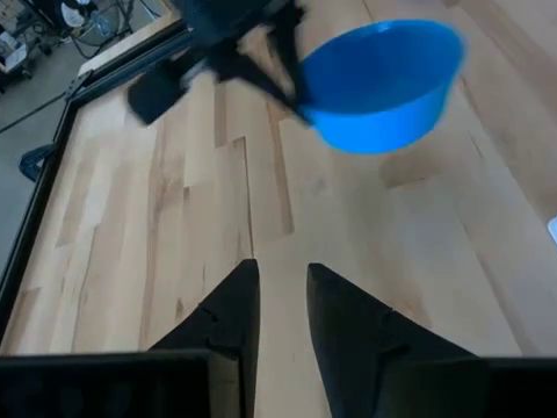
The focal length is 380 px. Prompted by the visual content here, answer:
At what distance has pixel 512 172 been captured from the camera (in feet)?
0.968

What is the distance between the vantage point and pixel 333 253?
321 millimetres

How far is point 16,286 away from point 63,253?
0.082 metres

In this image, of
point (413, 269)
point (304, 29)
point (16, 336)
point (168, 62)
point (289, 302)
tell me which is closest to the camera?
point (168, 62)

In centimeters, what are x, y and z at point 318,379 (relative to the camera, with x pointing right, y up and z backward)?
(2.9, -12.4, -27.4)

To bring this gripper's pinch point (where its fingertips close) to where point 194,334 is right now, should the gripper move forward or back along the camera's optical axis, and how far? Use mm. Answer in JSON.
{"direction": "back", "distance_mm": 46}

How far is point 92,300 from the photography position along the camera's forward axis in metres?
0.415

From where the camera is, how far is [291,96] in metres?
0.268

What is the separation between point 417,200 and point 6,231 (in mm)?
2827

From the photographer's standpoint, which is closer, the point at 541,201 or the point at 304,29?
the point at 541,201

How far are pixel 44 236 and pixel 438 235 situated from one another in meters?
0.521

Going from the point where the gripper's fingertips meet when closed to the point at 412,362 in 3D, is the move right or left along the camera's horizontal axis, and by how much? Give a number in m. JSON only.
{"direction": "right", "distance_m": 0.016}

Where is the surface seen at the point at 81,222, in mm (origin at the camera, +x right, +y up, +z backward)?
(-275, -19, -504)

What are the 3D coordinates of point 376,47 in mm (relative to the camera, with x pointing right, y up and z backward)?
(75, 125, -296)

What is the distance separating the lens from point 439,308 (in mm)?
266

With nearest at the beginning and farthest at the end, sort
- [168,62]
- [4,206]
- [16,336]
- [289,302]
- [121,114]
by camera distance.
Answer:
[168,62] < [289,302] < [16,336] < [121,114] < [4,206]

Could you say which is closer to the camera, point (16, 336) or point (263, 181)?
point (263, 181)

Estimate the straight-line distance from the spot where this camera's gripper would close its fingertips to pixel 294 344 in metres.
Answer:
0.204

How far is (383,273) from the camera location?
0.968ft

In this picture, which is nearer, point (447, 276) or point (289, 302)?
point (447, 276)

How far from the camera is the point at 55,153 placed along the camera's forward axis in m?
0.626

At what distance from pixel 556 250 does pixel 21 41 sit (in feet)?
15.869

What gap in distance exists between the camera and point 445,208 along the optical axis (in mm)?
302

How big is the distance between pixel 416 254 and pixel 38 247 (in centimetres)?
50.3

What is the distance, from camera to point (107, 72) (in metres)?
0.715

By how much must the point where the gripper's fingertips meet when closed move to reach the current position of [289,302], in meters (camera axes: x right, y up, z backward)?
(0.006, -0.058, -0.204)

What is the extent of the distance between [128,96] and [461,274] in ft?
0.852
